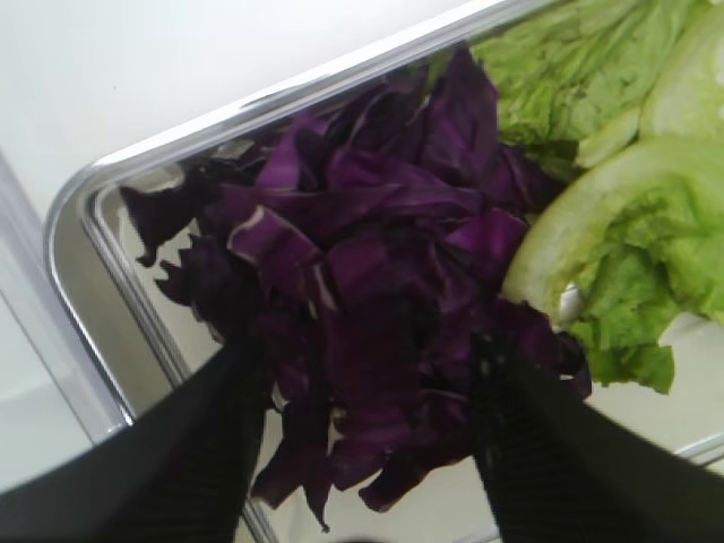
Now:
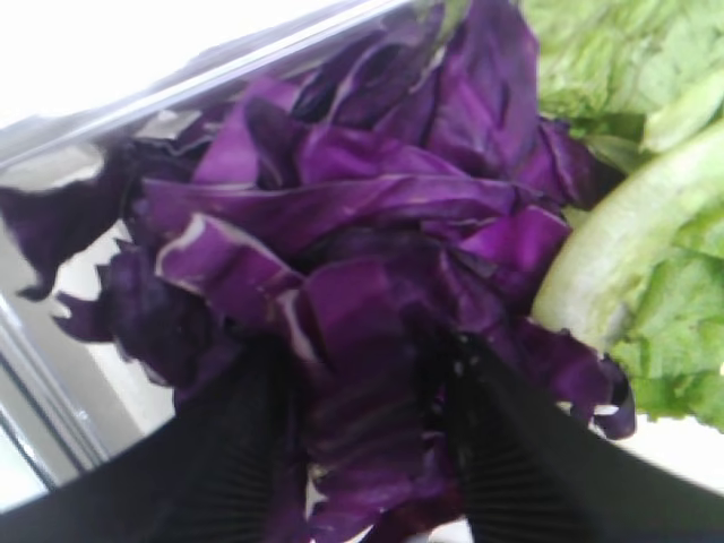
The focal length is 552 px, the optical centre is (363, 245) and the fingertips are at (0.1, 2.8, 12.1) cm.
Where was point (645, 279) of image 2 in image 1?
[592, 270]
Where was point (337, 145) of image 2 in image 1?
[354, 162]
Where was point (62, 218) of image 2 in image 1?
[160, 213]
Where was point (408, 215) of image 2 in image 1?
[406, 214]
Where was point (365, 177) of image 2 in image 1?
[374, 184]
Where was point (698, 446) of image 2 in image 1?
[644, 406]
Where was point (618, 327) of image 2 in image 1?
[575, 310]
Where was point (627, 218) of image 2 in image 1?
[566, 217]
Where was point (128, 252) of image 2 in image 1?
[204, 239]
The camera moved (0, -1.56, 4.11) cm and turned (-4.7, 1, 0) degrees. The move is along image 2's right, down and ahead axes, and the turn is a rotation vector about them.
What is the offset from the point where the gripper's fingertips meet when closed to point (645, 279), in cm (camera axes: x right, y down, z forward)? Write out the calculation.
In image 1: (592, 270)
Lens distortion: small
With the camera's turn undone = (592, 270) rotated by (4.7, -1, 0) degrees = (581, 225)
Parallax in x = 581 − 645 = -64 px
Pixels from centre = 581 − 363 = 218 px
Depth = (focal length × move right − pixels from centre × move ahead) ÷ parallax = (552 × 0 − 218 × 4.11) ÷ (-64) = (0 − 895.98) ÷ (-64) = -895.98 ÷ (-64) = 14.0 cm
Right of the camera = (x − centre x) × depth ÷ focal length = (645 − 363) × 14.0 ÷ 552 = 7.2 cm
Down from the camera = (y − centre y) × depth ÷ focal length = (279 − 245) × 14.0 ÷ 552 = 0.9 cm
From the fingertips = (right, down, depth) − fingertips = (7.2, 0.9, 14.0) − (0.1, 2.8, 12.1) = (7.1, -1.9, 1.9) cm
If I closed now, would that point be between the fingertips? no
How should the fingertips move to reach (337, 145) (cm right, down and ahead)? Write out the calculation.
In image 1: (354, 162)
Lens distortion: small
With the camera's turn undone = (354, 162) rotated by (4.7, -1, 0) degrees = (344, 115)
Parallax in y = 115 − 145 = -30 px
Pixels from centre = 115 − 245 = -130 px
Depth = (focal length × move down − pixels from centre × move ahead) ÷ parallax = (552 × (-1.56) − (-130) × 4.11) ÷ (-30) = (-861.12 − (-534.3)) ÷ (-30) = -326.82 ÷ (-30) = 10.9 cm
Right of the camera = (x − centre x) × depth ÷ focal length = (337 − 363) × 10.9 ÷ 552 = -0.5 cm
Down from the camera = (y − centre y) × depth ÷ focal length = (145 − 245) × 10.9 ÷ 552 = -2.0 cm
From the fingertips = (right, down, depth) − fingertips = (-0.5, -2.0, 10.9) − (0.1, 2.8, 12.1) = (-0.6, -4.8, -1.2) cm
If I closed now, would that point be between the fingertips? no
